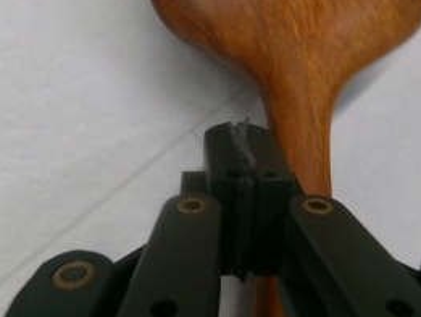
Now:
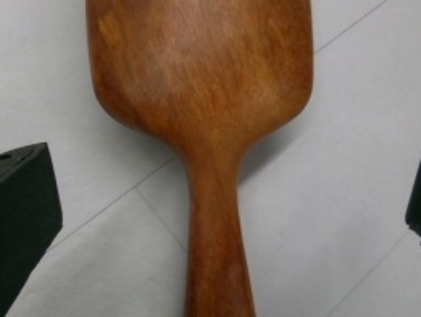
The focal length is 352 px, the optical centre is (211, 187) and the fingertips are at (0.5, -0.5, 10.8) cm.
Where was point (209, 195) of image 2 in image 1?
[299, 141]
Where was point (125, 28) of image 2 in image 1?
out of view
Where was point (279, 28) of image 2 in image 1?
out of view
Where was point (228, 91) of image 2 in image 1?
out of view
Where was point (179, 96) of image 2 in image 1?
[272, 2]
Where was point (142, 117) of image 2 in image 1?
[218, 32]
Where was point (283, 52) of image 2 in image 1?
out of view
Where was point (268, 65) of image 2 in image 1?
out of view
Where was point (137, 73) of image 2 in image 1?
out of view
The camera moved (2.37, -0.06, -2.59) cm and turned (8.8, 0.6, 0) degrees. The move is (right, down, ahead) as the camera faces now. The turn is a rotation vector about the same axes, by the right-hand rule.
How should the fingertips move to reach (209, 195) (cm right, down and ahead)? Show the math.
In image 1: (299, 141)
Lens distortion: small
Corrected for the turn = (299, 141) rotated by (-8.8, -0.6, 0) degrees = (294, 195)
Disparity in x = 294 − 209 = 85 px
Pixels from centre = 294 − 211 = 83 px
Depth = (focal length × move right − pixels from centre × move ahead) / disparity = (352 × 2.37 − 83 × (-2.59)) / 85 = (834.24 − (-214.97)) / 85 = 1049.21 / 85 = 12.3 cm
Right of the camera = (x − centre x) × depth / focal length = (209 − 211) × 12.3 / 352 = -0.1 cm
Down from the camera = (y − centre y) × depth / focal length = (195 − 187) × 12.3 / 352 = 0.3 cm
Offset = (right, down, depth) − fingertips = (-0.1, 0.3, 12.3) − (0.5, -0.5, 10.8) = (-0.6, 0.8, 1.5) cm
If I closed now, would that point be between the fingertips? maybe
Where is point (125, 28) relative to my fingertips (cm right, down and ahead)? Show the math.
In image 1: out of view, so can't triangulate
Depth ≈ 11.6 cm
Right of the camera = (x − centre x) × depth / focal length = (125 − 211) × 11.6 / 352 = -2.8 cm
Down from the camera = (y − centre y) × depth / focal length = (28 − 187) × 11.6 / 352 = -5.2 cm
Offset = (right, down, depth) − fingertips = (-2.8, -5.2, 11.6) − (0.5, -0.5, 10.8) = (-3.3, -4.7, 0.8) cm
If I closed now, would that point be between the fingertips? no
